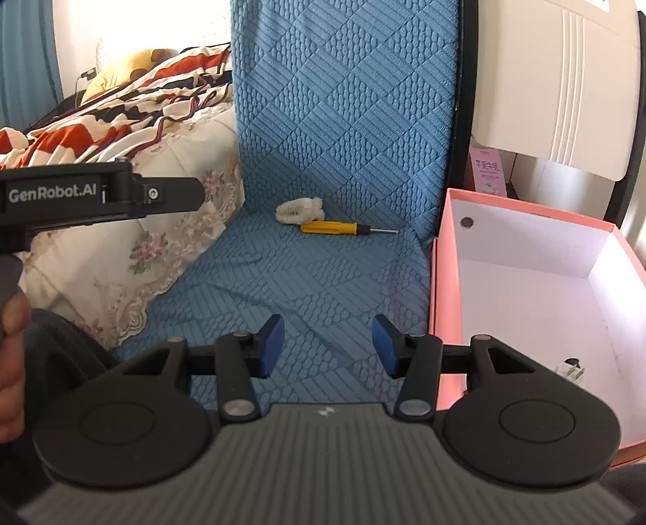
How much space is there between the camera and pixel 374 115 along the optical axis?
37.9 cm

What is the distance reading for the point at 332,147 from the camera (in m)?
0.42

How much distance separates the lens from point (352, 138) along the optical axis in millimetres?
405

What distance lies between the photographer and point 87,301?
270mm

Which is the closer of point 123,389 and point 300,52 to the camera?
point 123,389

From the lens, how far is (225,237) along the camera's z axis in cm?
47.4

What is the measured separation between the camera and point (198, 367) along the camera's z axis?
0.08 meters

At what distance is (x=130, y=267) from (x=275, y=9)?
1.369ft

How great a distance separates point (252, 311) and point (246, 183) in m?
0.25

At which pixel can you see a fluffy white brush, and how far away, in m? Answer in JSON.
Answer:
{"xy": [300, 210], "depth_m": 0.462}

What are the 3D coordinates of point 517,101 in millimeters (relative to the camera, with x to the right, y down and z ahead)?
(236, -197, 286)

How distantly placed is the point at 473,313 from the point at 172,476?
36.5 cm

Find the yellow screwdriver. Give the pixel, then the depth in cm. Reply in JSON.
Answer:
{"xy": [329, 228], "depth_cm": 46.4}

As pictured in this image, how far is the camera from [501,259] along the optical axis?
0.40 metres

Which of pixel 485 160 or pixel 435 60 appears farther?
pixel 485 160

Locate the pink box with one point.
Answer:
(442, 291)

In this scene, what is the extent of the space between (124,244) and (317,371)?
28.4cm

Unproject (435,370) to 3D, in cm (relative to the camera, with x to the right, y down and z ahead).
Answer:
(2.8, 3.0, 7.2)

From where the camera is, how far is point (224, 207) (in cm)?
47.0

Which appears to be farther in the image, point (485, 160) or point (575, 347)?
point (485, 160)
